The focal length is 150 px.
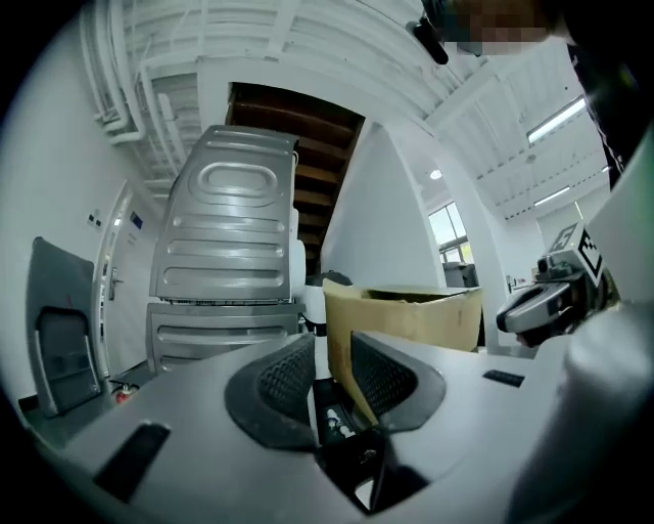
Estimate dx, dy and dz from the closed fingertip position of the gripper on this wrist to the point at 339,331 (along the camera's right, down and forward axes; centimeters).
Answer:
(3.8, 24.0, 49.3)

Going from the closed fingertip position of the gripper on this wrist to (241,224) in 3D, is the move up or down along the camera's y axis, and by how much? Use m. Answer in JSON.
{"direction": "up", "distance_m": 0.176}

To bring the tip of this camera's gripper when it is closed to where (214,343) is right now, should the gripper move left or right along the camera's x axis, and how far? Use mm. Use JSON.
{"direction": "left", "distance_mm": 346}

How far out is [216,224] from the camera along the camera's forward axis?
1.454 ft

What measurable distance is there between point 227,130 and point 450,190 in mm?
2017

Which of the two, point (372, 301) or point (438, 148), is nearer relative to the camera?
point (372, 301)

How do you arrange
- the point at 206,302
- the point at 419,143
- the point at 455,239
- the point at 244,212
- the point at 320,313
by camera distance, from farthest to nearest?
the point at 455,239
the point at 419,143
the point at 320,313
the point at 244,212
the point at 206,302

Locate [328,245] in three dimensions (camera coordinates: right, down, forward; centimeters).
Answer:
(-0.1, -22.1, 224.9)

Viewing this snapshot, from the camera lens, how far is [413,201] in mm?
944

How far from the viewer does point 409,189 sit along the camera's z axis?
971 millimetres

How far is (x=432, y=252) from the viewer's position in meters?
0.83

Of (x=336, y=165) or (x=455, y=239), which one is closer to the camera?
(x=336, y=165)

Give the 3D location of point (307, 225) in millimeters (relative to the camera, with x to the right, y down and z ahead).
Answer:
(-264, -423, 1850)

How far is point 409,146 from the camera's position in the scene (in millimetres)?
1372

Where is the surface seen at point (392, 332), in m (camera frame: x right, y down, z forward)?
(0.174, 0.195, 0.379)

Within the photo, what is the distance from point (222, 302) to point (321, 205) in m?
1.53

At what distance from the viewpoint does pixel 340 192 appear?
1927mm

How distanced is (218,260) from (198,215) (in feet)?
0.58

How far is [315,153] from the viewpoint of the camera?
1.32m

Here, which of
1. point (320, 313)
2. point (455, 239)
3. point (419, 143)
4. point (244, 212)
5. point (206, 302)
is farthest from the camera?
point (455, 239)

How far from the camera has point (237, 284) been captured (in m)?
0.44

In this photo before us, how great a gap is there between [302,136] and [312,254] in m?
1.49

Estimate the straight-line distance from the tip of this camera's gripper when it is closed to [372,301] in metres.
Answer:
0.37

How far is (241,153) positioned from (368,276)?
1289mm

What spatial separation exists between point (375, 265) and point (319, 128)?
1.38 meters

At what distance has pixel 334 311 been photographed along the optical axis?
2.120 feet
